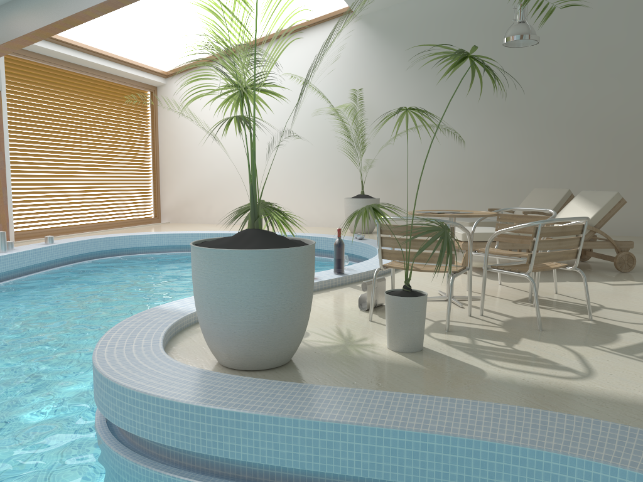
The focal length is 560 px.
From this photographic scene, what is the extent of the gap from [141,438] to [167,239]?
23.1 feet

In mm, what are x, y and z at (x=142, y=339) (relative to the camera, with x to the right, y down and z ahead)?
(-1006, 555, 3125)

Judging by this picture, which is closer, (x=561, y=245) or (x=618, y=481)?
(x=618, y=481)

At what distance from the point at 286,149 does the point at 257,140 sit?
689mm

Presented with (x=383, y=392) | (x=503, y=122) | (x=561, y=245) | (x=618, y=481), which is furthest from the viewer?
(x=503, y=122)

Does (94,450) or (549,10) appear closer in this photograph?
(94,450)

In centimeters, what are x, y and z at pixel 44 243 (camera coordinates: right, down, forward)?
(-389, 3, 782)

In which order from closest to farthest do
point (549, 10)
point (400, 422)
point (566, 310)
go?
point (400, 422)
point (549, 10)
point (566, 310)

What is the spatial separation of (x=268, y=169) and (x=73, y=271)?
5.17 m

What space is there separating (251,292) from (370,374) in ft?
2.41

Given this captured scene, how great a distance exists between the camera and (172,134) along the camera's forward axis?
1229cm

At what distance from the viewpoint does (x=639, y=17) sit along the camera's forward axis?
31.2ft

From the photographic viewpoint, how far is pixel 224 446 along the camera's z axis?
2210mm

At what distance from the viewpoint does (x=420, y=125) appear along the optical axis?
9.85 metres

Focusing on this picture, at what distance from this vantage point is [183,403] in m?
2.26

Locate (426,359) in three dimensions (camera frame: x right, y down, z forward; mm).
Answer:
(571, 650, 3041)

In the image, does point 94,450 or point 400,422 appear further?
point 94,450

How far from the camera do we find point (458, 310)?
418 centimetres

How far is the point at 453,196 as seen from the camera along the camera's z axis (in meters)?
10.7

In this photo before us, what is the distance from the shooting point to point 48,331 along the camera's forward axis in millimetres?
4542

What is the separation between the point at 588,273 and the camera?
19.4ft

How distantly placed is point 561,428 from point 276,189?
32.9 feet

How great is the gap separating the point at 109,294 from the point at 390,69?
717cm
